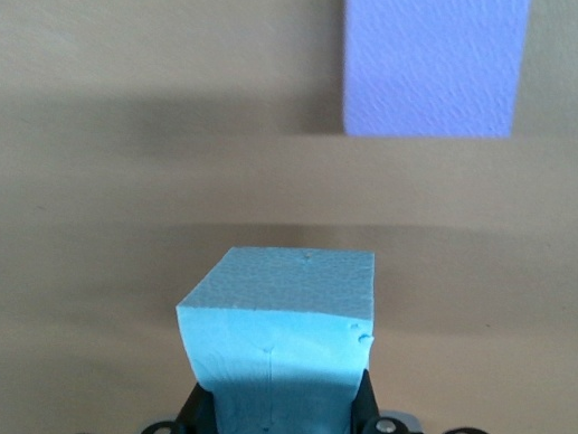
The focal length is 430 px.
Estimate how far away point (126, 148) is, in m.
0.215
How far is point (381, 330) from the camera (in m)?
0.245
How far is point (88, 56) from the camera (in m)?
0.200
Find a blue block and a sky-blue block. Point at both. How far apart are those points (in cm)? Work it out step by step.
Blue block: pixel (437, 37), depth ≈ 14.0 cm
Sky-blue block: pixel (275, 323), depth ≈ 12.7 cm
Offset across the image ≈ 10.4 cm
Depth offset = 14.0 - 12.7 = 1.3 cm
Straight-line distance = √(offset across the image² + depth offset²) = √(10.4² + 1.3²) = 10.5 cm
